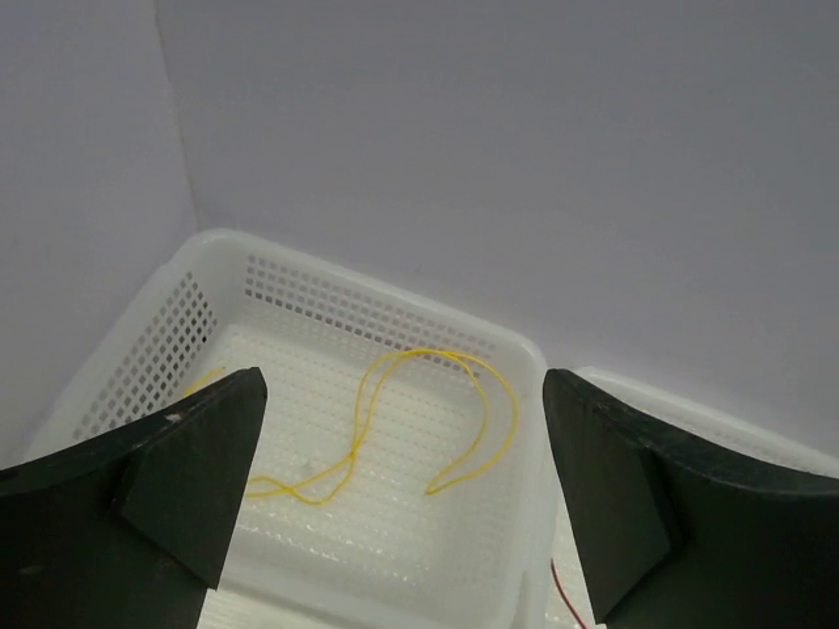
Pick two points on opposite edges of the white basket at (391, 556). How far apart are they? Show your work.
Physical size ≈ 26.3 cm
Opposite edges: (250, 590), (365, 278)
Apparent size = √((365 - 250)² + (590 - 278)²) = 333 px
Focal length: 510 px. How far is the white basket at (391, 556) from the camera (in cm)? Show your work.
Depth = focal length · physical size / apparent size = 510 · 26.3 / 333 = 40.3 cm
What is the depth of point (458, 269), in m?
0.445
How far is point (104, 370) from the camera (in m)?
0.374
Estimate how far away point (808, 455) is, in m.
0.489
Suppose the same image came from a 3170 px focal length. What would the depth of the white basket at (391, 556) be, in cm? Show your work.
Depth = focal length · physical size / apparent size = 3170 · 26.3 / 333 = 250.4 cm
